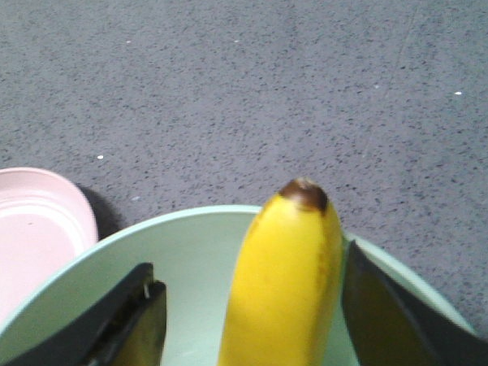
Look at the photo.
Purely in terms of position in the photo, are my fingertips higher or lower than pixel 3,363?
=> Higher.
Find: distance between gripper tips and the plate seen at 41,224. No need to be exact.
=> Approximately 25cm.
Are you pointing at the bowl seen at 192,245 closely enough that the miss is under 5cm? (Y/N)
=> Y.
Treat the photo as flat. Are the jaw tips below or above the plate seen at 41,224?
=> Below.
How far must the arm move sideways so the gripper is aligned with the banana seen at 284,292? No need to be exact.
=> Right 1cm.
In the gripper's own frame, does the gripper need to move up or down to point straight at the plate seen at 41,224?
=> Down.
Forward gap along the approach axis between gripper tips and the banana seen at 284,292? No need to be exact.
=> Approximately 1cm.
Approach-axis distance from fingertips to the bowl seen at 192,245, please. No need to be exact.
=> Approximately 6cm.
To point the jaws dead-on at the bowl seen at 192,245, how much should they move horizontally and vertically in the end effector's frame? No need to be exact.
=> Left 3cm; down 2cm.
